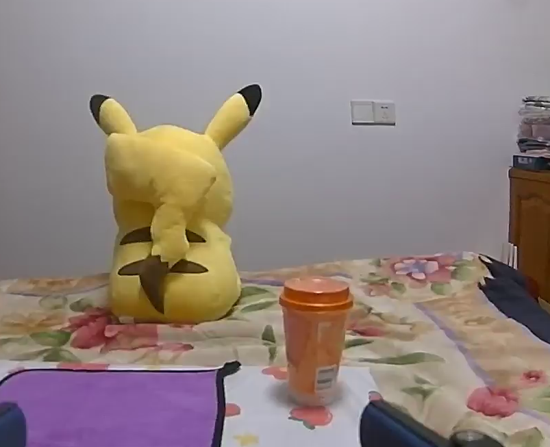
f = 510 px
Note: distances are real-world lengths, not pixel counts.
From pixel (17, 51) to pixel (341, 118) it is 129 centimetres.
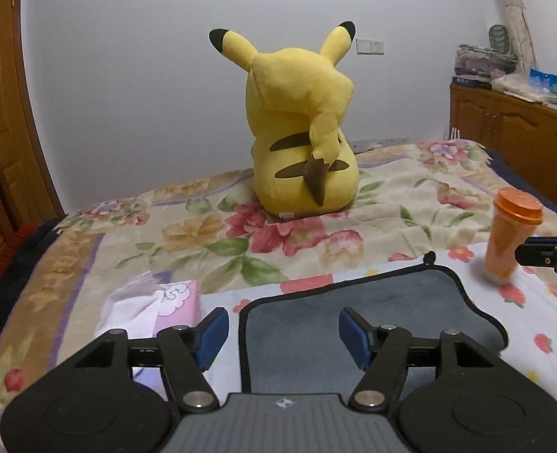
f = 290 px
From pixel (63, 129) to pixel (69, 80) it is 29 centimetres.
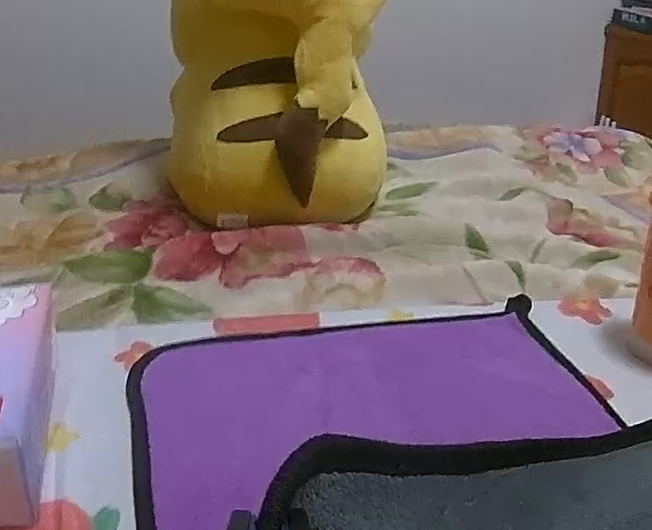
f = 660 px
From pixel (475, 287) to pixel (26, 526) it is 43 centimetres.
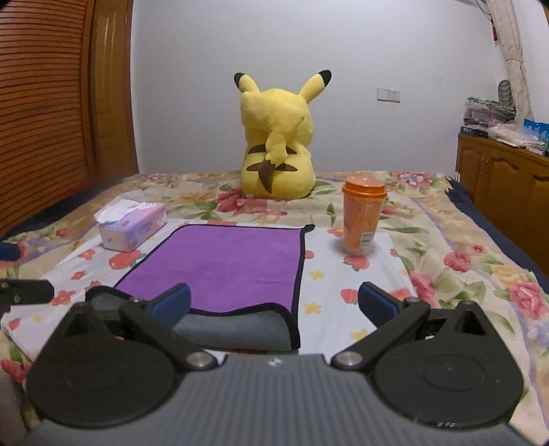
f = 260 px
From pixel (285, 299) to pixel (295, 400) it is 31 centimetres.
